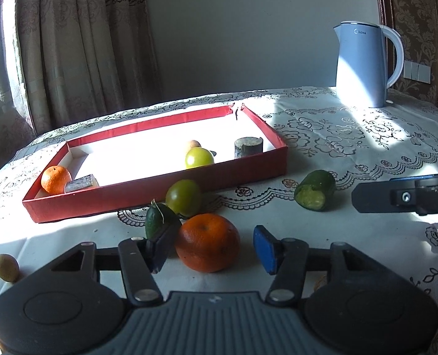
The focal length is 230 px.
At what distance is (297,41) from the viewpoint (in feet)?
3.484

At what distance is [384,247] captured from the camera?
0.480 ft

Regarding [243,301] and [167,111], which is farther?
[167,111]

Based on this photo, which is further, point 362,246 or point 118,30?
point 118,30

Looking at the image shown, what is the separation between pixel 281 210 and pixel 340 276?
0.143 meters

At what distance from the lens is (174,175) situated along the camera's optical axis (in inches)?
8.55

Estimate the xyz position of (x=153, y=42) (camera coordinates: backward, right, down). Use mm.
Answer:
(-1142, -378, -786)

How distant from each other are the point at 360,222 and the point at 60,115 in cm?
84.1

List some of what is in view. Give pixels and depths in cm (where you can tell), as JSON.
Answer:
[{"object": "large orange", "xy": [207, 242], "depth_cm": 14.1}, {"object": "dark green fruit", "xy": [159, 221]}, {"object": "yellow-green fruit", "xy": [199, 158], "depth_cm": 24.9}, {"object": "small brownish fruit", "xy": [5, 266]}, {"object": "round green fruit", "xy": [183, 197], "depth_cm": 19.8}, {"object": "red tray", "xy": [159, 191], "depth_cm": 22.4}]

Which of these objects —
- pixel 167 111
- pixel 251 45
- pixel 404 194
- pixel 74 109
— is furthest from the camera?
pixel 251 45

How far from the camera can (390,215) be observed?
17.5 cm

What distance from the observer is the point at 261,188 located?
0.240 m

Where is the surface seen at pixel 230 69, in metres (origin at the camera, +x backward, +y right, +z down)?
(-1.193, 0.069, -0.606)

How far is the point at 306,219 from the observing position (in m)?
0.193

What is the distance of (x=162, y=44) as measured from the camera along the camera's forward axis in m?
1.147

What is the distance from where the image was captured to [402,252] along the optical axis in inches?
5.41

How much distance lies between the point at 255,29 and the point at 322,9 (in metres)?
0.419

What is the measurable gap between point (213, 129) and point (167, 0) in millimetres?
1147
